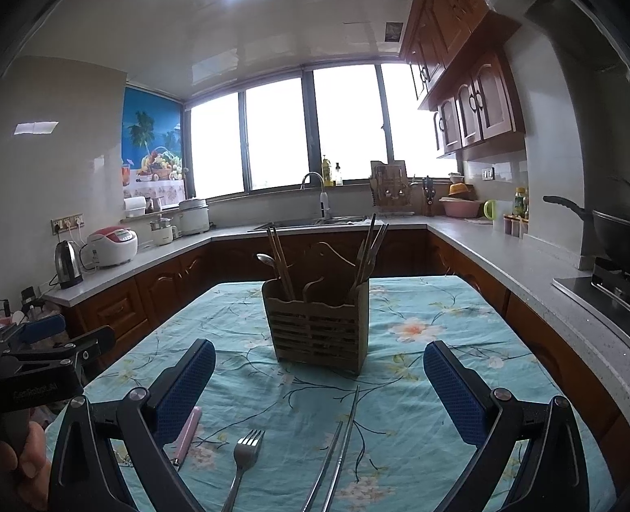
| d(the surface at (270, 107), the surface at (341, 324)) | 2.27 m |
| the surface at (237, 446) depth from viewpoint | 0.20 m |
| farther from camera (the surface at (453, 159) vs the surface at (341, 324)) | The surface at (453, 159) |
| distance camera to the surface at (320, 392) | 0.28 m |
| depth reading for the surface at (236, 214) | 2.23 m |
| sensor-to-surface at (270, 107) distance | 1.99 m |
| Distance (the surface at (237, 446), the surface at (236, 214)) | 2.21 m |
| the surface at (254, 138) distance from viewpoint | 2.10 m |
